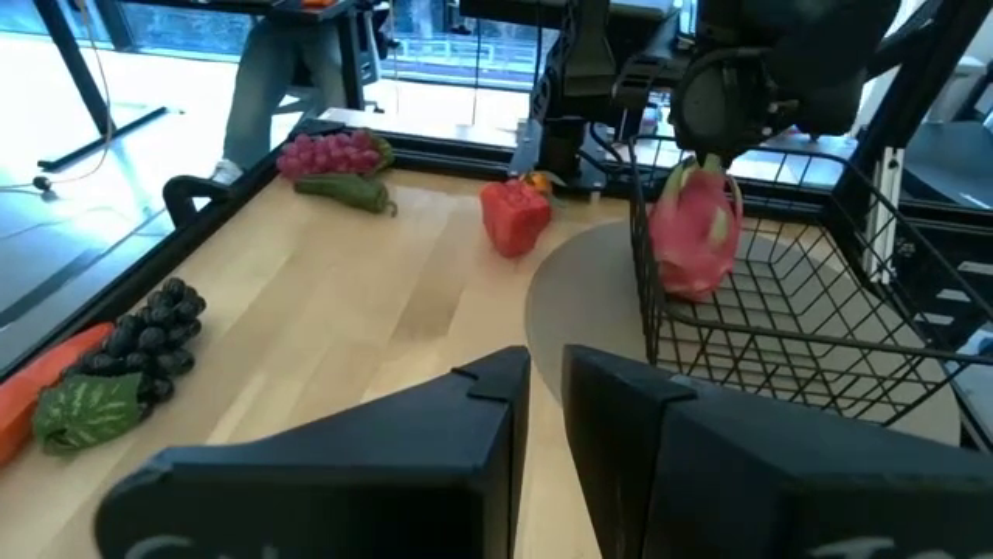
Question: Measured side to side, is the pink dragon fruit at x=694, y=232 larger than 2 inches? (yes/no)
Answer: yes

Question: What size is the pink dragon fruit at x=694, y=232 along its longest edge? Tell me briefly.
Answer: Judging from the image, the pink dragon fruit at x=694, y=232 is about 5.2 inches long.

